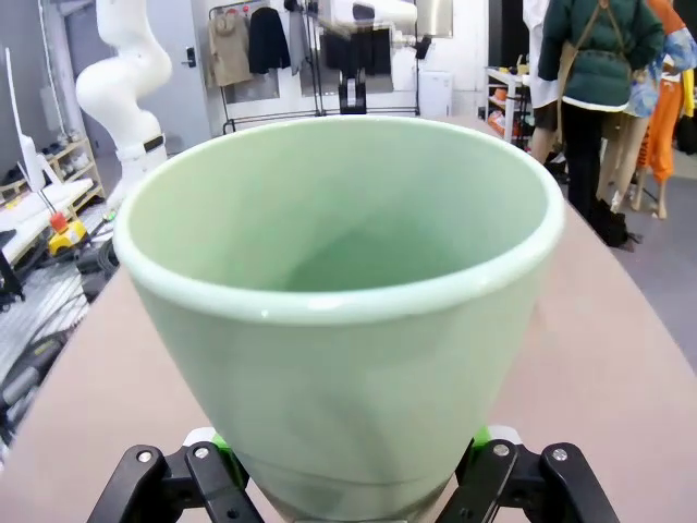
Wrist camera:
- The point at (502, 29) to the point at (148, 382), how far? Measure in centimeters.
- About 422.4 cm.
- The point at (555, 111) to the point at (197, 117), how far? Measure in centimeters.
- About 317.0 cm.
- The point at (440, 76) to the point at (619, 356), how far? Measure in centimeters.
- About 368.3 cm.
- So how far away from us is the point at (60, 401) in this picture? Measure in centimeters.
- About 27.4 cm.
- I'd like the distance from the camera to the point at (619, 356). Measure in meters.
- About 0.275 m.
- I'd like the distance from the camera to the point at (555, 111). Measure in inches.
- About 70.8 in.
